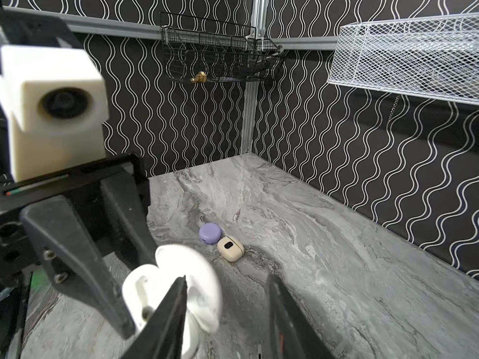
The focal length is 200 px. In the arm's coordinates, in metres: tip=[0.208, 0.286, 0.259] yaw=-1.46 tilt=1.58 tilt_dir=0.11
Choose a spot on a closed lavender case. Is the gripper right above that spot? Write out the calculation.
Closed lavender case: pixel (209, 234)
Where the gripper would land: (223, 301)
Offset right in the image ≈ -0.018 m
Offset up in the image ≈ 0.281 m
Image right, in the arm's axes = (cos(yaw), sin(yaw)) = (cos(-1.46), sin(-1.46)) = (0.111, -0.994)
Image up, in the arm's axes = (-sin(yaw), cos(yaw)) = (0.994, 0.111)
Move = offset right × image right + offset up × image up = -0.018 × (0.111, -0.994) + 0.281 × (0.994, 0.111) = (0.277, 0.049) m
New position = tip + move = (0.208, 0.286) + (0.277, 0.049) = (0.485, 0.335) m
Length of the move = √(0.277² + 0.049²) = 0.281 m
Lined up (within 0.02 m)? 0.281 ≥ 0.02, so no
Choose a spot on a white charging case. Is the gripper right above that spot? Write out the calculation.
White charging case: pixel (148, 287)
Where the gripper would land: (223, 301)
Offset right in the image ≈ -0.037 m
Offset up in the image ≈ 0.004 m
Image right, in the arm's axes = (cos(yaw), sin(yaw)) = (cos(-1.46), sin(-1.46)) = (0.111, -0.994)
Image up, in the arm's axes = (-sin(yaw), cos(yaw)) = (0.994, 0.111)
Move = offset right × image right + offset up × image up = -0.037 × (0.111, -0.994) + 0.004 × (0.994, 0.111) = (0.000, 0.037) m
New position = tip + move = (0.208, 0.286) + (0.000, 0.037) = (0.208, 0.323) m
Length of the move = √(0.000² + 0.037²) = 0.037 m
Lined up (within 0.02 m)? 0.037 ≥ 0.02, so no
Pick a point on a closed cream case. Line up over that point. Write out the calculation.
Closed cream case: pixel (231, 248)
Where the gripper would land: (223, 301)
Offset right in the image ≈ 0.027 m
Offset up in the image ≈ 0.242 m
Image right, in the arm's axes = (cos(yaw), sin(yaw)) = (cos(-1.46), sin(-1.46)) = (0.111, -0.994)
Image up, in the arm's axes = (-sin(yaw), cos(yaw)) = (0.994, 0.111)
Move = offset right × image right + offset up × image up = 0.027 × (0.111, -0.994) + 0.242 × (0.994, 0.111) = (0.244, 0.000) m
New position = tip + move = (0.208, 0.286) + (0.244, 0.000) = (0.452, 0.286) m
Length of the move = √(0.244² + 0.000²) = 0.244 m
Lined up before the move (within 0.02 m)? 0.244 ≥ 0.02, so no
